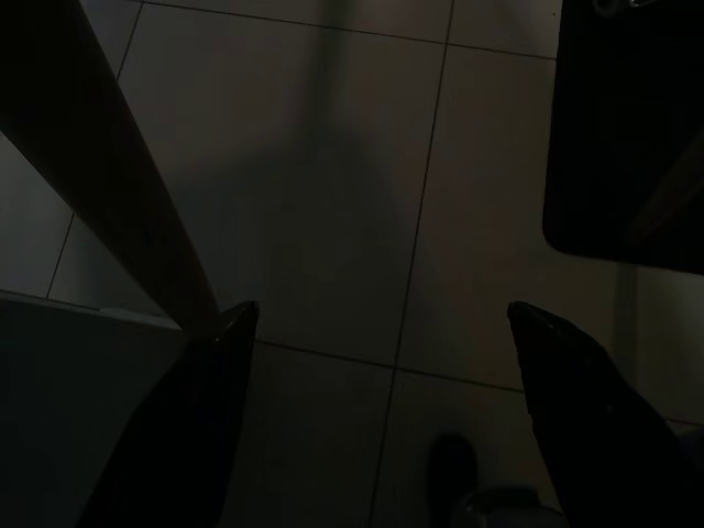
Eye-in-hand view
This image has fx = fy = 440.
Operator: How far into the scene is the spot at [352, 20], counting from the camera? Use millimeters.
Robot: 798 mm
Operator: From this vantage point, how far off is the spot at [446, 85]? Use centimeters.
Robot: 76.6 cm
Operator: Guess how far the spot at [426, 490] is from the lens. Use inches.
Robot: 24.0 in
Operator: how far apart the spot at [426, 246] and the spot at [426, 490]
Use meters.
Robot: 0.351 m
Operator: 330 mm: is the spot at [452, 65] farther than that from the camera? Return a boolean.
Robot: true
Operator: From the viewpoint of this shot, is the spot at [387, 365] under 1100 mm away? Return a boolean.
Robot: true
